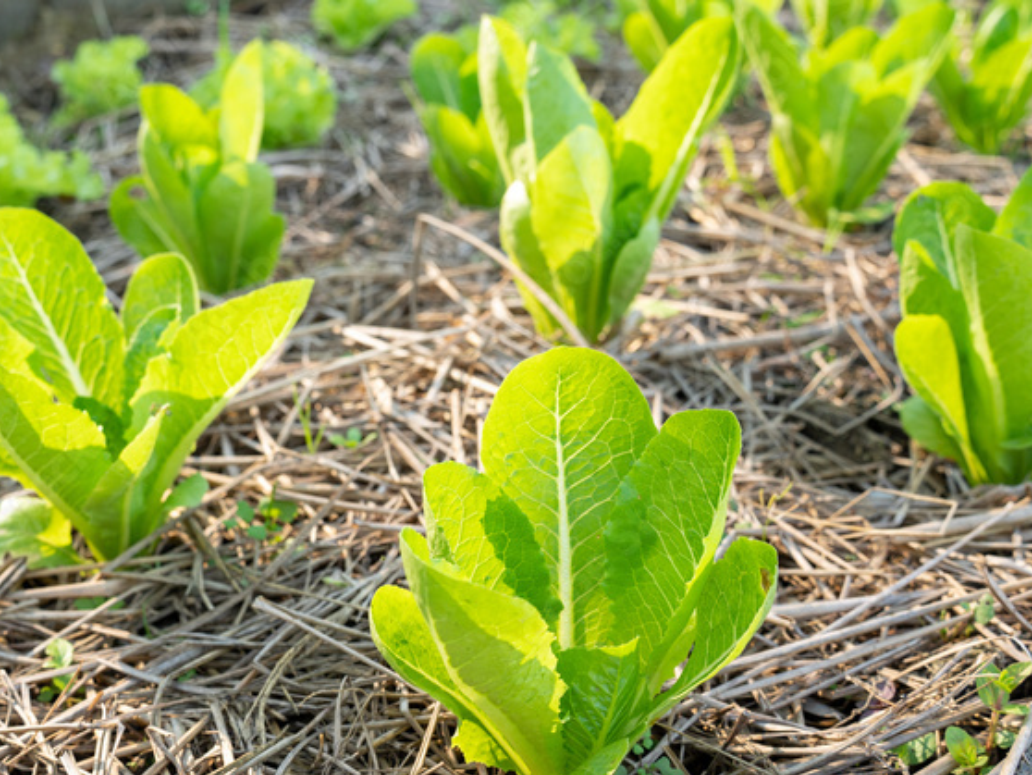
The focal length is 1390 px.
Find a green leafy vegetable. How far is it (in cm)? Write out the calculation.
Location: (574, 574)
Edges: (500, 766), (640, 396)
Size in pixels = sqrt((640 - 500)^2 + (766 - 396)^2) = 396 px
Real size ≈ 17.0 cm
Distance = focal length * real size / size in pixels = 1390 * 17.0 / 396 = 59.7 cm
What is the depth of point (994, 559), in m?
0.765
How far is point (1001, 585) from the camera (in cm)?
74.6
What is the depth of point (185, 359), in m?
0.720
